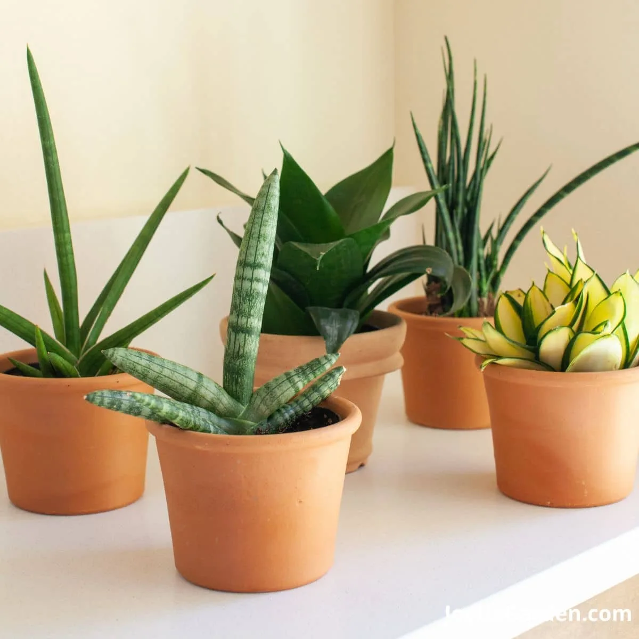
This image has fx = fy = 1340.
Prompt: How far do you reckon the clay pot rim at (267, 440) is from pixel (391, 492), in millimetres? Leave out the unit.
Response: 218

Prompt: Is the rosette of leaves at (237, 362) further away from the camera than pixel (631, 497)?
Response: No

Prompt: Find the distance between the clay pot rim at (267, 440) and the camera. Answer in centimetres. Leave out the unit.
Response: 74.2

